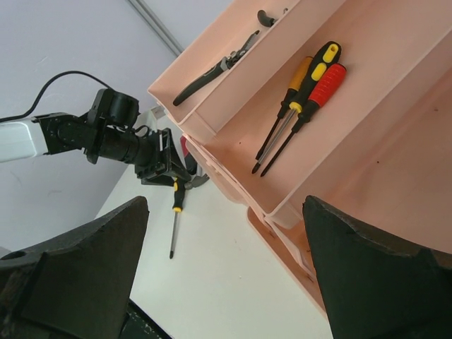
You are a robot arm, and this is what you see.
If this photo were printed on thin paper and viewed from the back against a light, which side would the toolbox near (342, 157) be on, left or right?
left

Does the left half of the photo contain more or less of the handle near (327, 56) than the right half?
less

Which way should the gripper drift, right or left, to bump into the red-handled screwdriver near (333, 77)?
right

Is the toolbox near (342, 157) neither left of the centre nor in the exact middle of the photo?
yes

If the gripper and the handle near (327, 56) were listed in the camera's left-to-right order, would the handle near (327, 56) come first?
no

